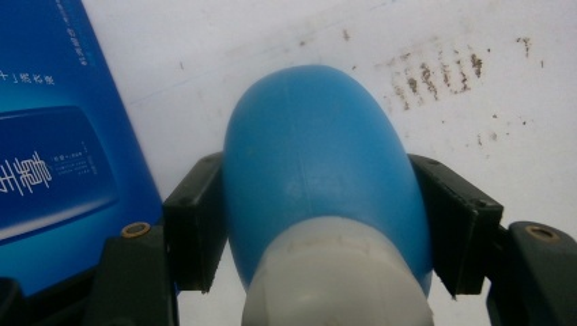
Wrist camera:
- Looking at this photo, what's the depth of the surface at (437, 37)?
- 20.6 centimetres
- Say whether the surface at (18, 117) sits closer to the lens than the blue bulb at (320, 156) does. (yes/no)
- no
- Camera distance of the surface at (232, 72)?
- 22.4 centimetres
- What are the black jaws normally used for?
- Gripping and holding objects
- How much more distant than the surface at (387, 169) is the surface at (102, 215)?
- 10.3 centimetres
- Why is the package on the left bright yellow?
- The package on the left isn't yellow; it's blue.
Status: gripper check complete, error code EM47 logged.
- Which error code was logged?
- EM47
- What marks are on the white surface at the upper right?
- Dark brown specks and smudges
